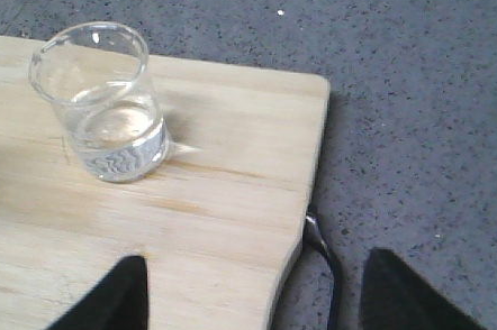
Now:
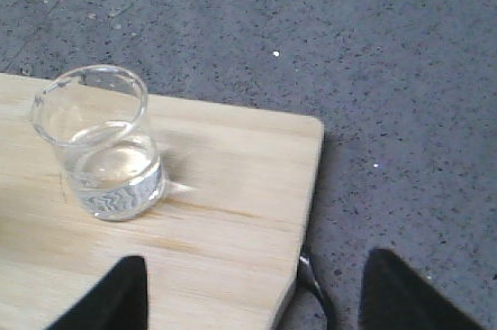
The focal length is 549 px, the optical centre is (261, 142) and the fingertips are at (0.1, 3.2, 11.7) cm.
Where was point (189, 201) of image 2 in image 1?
[193, 162]
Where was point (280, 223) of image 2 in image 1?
[286, 183]
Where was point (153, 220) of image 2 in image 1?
[157, 181]
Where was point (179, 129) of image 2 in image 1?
[181, 90]
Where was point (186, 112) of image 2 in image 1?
[188, 73]
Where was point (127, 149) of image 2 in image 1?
[129, 110]
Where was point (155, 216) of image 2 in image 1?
[159, 177]
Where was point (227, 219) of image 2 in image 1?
[232, 179]
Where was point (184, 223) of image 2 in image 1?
[189, 184]
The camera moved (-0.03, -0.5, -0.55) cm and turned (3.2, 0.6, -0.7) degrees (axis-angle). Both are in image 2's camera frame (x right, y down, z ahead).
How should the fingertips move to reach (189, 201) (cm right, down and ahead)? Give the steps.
Match in image 1: (193, 162)
Lens distortion: small
With the camera's turn undone = (193, 162) rotated by (-3.2, -0.6, 0.7) degrees = (186, 192)
Parallax in y = 192 - 201 = -9 px, too small to triangulate
Depth ≈ 27.3 cm
Right of the camera = (x - centre x) * depth / focal length = (189 - 261) * 27.3 / 549 = -3.6 cm
Down from the camera = (y - centre y) * depth / focal length = (201 - 142) * 27.3 / 549 = 2.9 cm
From the fingertips = (right, down, depth) - fingertips = (-3.6, 2.9, 27.3) - (0.1, 3.2, 11.7) = (-3.7, -0.3, 15.6) cm
Between the fingers? no
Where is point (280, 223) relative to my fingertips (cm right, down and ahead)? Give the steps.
Match in image 1: (286, 183)
Lens distortion: small
With the camera's turn undone = (286, 183) rotated by (-3.2, -0.6, 0.7) degrees = (280, 214)
Parallax in y = 214 - 223 = -9 px, too small to triangulate
Depth ≈ 26.2 cm
Right of the camera = (x - centre x) * depth / focal length = (280 - 261) * 26.2 / 549 = 0.9 cm
Down from the camera = (y - centre y) * depth / focal length = (223 - 142) * 26.2 / 549 = 3.9 cm
From the fingertips = (right, down, depth) - fingertips = (0.9, 3.9, 26.2) - (0.1, 3.2, 11.7) = (0.8, 0.7, 14.5) cm
Between the fingers? no
